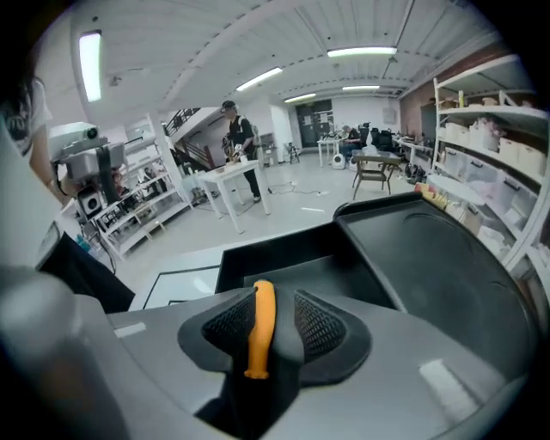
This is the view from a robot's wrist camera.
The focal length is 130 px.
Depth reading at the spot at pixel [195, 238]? 5.8 ft
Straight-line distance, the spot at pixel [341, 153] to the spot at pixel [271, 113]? 9.7 ft
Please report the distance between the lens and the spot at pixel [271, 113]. 13.0 ft
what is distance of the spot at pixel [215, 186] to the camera 11.9 ft
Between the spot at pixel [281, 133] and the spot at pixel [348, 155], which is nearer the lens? The spot at pixel [348, 155]
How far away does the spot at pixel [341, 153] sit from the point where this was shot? 10.7 ft
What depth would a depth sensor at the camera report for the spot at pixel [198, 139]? 16.5 ft
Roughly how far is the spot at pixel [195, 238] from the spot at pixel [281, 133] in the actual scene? 16.4 ft
